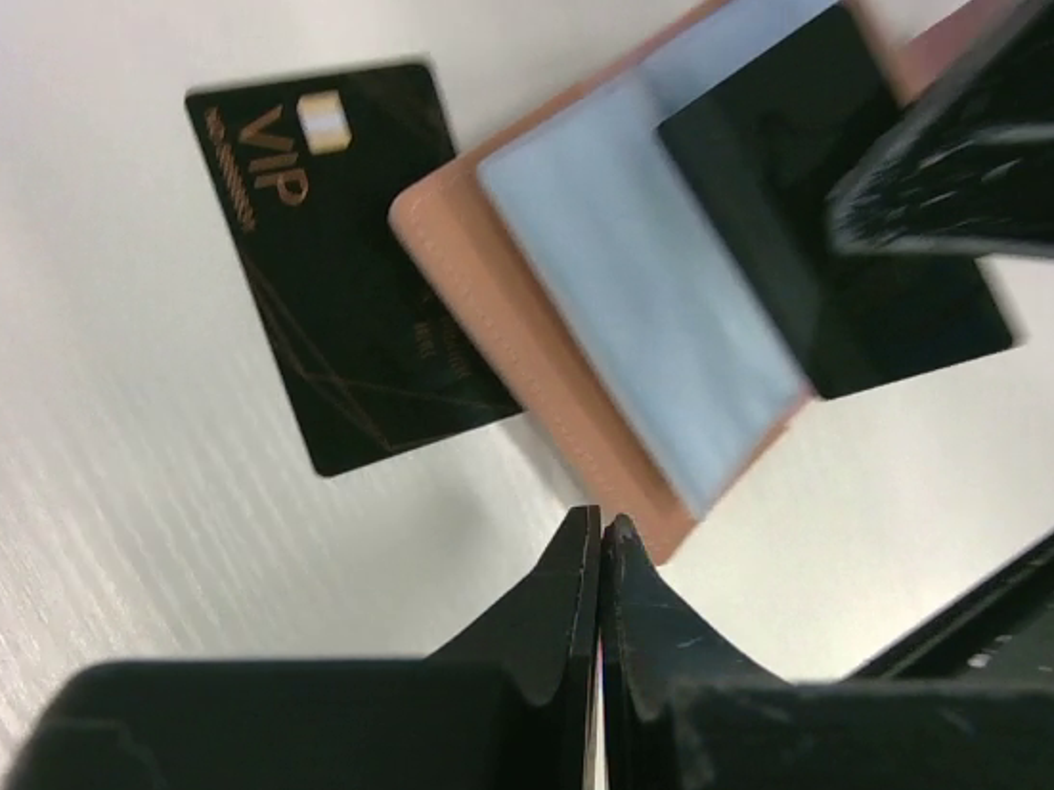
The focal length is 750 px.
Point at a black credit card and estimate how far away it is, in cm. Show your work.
Pixel: (312, 153)
Edges: (304, 78), (426, 442)
Size in the image = sqrt((426 - 304)^2 + (442 - 78)^2) = 384 px
True size: about 8.3 cm
Depth = focal length * true size / size in the image = 750 * 8.3 / 384 = 16.2 cm
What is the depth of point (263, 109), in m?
0.16
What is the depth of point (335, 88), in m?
0.16
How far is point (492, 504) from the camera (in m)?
0.18
